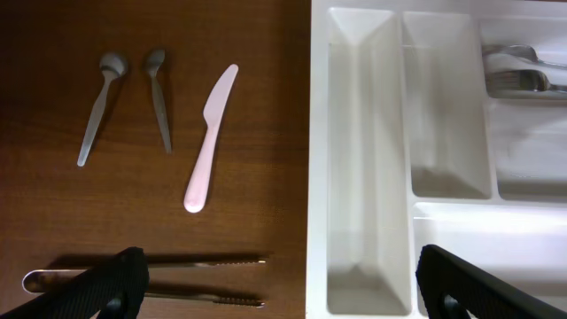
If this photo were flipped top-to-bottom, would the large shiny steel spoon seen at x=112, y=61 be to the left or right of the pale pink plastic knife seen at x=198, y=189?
left
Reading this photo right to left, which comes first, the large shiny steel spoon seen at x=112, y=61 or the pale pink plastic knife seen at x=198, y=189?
the pale pink plastic knife
